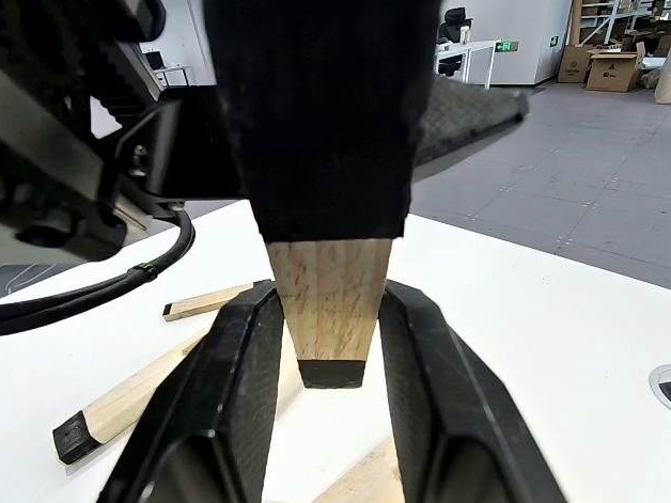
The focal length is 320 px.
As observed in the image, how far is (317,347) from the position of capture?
0.101 metres

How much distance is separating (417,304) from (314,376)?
5.8 centimetres

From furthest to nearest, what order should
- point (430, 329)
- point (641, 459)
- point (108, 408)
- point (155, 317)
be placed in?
point (155, 317) → point (108, 408) → point (641, 459) → point (430, 329)

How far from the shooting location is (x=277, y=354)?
0.287 ft

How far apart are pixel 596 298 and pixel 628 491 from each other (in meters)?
0.197

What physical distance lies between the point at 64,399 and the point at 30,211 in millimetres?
368

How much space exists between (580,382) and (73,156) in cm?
35.2

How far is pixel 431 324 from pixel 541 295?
0.356 m

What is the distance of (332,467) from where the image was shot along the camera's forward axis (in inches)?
9.24

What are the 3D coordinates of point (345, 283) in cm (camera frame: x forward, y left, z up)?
(7.7, -0.2, -0.8)

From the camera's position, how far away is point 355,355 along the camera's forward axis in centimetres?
10.3

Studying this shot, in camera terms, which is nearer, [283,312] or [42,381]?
[283,312]

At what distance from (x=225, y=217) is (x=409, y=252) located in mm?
368

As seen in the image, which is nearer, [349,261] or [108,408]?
[349,261]

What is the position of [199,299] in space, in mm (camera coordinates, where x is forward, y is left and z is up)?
(399, 169, -60)

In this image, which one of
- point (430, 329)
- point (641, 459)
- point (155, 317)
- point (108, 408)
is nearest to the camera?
point (430, 329)

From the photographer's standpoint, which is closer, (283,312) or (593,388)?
(283,312)

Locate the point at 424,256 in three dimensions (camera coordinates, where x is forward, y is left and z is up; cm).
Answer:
(44.4, -12.2, -0.8)

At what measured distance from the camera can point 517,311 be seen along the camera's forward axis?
0.342m

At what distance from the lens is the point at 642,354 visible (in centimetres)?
28.2

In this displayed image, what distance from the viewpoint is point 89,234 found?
66 millimetres

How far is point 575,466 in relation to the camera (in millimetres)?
217

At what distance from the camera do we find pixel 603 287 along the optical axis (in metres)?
0.354
